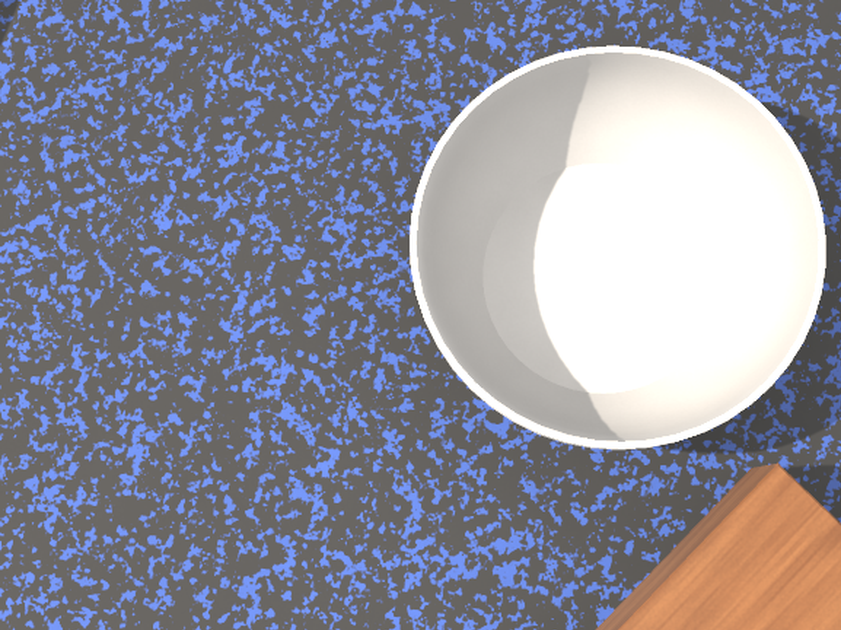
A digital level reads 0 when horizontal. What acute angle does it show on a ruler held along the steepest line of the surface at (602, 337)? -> 0 degrees
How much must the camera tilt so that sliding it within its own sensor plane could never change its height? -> 12 degrees
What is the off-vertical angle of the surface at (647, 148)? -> 41 degrees
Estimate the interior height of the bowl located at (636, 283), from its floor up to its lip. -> 1.4 inches
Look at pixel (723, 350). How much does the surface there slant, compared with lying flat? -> 51 degrees
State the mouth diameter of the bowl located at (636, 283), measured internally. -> 3.6 inches
